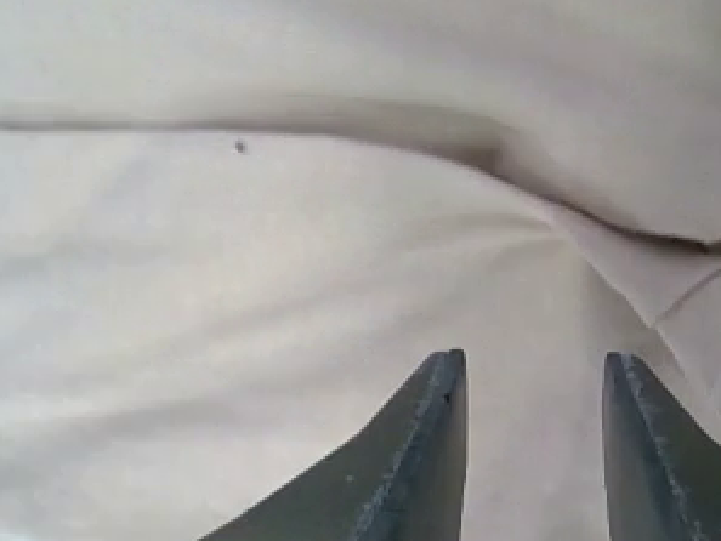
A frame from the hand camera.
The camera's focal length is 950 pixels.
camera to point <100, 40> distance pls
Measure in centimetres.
I'd say 26.5 centimetres.
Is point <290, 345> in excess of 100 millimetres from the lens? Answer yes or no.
yes
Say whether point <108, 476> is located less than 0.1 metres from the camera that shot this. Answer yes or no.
no
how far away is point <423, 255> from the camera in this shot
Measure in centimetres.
22.0 centimetres from the camera.
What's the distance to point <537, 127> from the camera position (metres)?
Its depth is about 0.205 metres.
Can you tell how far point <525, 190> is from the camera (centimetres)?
Around 20.7 centimetres.
